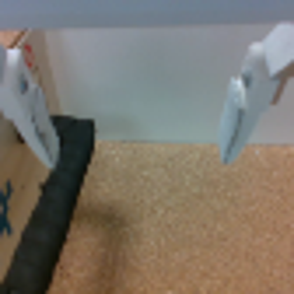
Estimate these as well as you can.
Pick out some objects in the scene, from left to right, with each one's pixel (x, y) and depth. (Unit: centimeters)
cardboard box: [22, 173]; 38.4 cm
cardboard box: [33, 43]; 39.8 cm

